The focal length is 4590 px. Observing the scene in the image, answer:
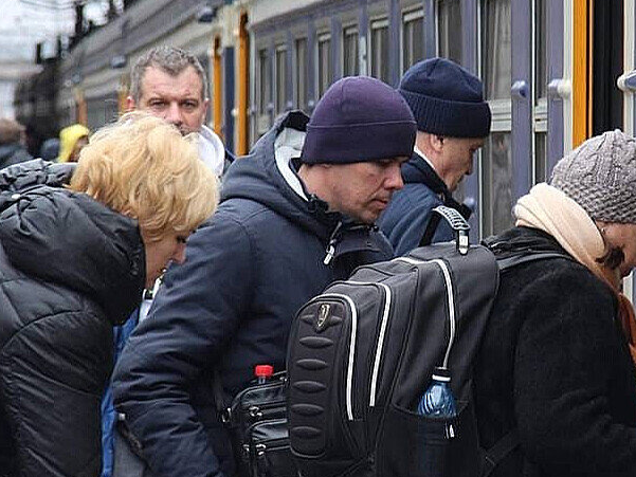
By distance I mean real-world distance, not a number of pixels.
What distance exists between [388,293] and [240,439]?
1.07 m

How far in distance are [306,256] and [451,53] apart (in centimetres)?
550

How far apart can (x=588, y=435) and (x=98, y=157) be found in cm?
110

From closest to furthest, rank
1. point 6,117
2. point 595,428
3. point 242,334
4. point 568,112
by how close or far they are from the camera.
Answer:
point 595,428 < point 242,334 < point 568,112 < point 6,117

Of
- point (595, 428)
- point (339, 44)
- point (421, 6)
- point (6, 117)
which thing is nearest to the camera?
point (595, 428)

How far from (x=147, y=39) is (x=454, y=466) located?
3341 centimetres

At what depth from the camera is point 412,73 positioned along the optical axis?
1042cm

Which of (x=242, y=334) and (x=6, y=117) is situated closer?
(x=242, y=334)

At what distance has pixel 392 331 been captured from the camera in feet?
23.5

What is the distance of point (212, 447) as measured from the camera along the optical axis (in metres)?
8.41

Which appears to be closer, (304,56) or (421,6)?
(421,6)

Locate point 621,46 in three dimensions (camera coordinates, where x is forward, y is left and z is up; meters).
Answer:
(11.10, -0.74, 0.47)

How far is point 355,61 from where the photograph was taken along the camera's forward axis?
17.5 metres

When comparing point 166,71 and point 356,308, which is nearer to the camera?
point 356,308

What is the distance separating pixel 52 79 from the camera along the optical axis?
258ft

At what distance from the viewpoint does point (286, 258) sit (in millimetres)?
8411

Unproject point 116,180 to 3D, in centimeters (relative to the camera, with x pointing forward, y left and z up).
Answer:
(748, 33, 9)

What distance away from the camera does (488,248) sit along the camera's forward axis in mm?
7409

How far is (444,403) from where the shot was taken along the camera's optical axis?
7.00m

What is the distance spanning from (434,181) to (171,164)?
8.88ft

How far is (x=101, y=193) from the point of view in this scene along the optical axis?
24.6 ft

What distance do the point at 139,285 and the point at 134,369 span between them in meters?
1.04

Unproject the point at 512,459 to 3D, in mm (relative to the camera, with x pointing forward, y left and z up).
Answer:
(7122, -302, -344)
